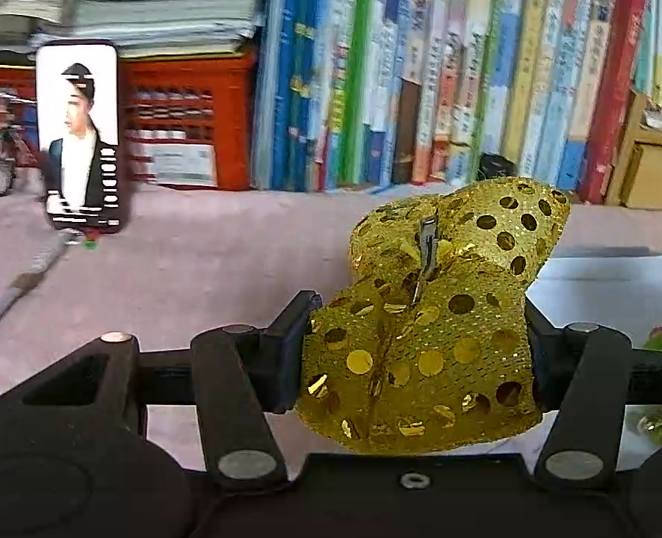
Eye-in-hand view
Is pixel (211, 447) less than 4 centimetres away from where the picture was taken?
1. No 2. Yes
1. No
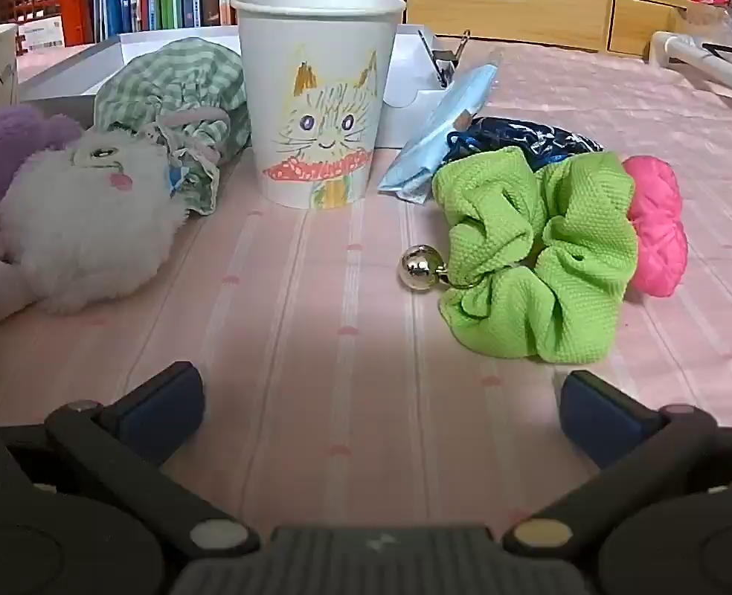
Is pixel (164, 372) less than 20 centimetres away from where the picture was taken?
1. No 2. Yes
2. Yes
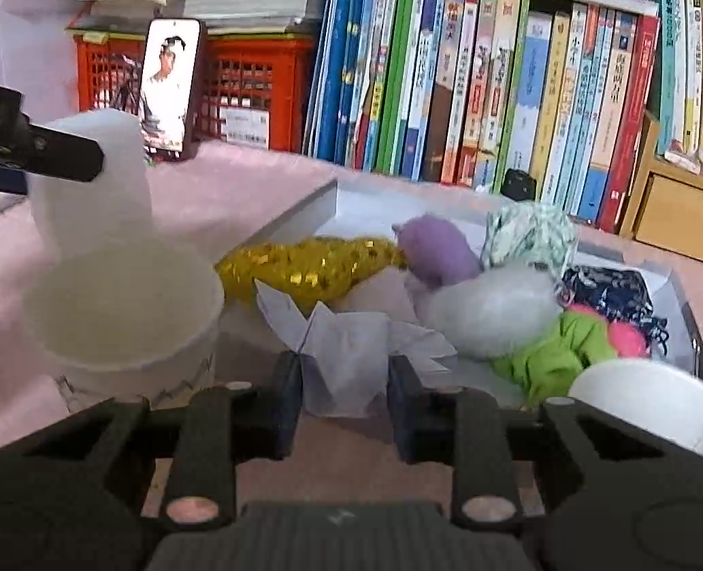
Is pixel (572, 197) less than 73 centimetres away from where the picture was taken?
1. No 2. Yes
2. Yes
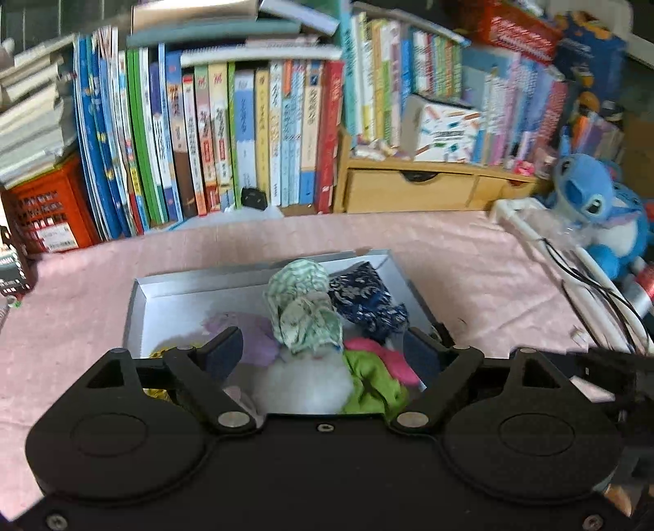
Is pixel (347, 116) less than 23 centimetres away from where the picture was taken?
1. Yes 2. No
2. No
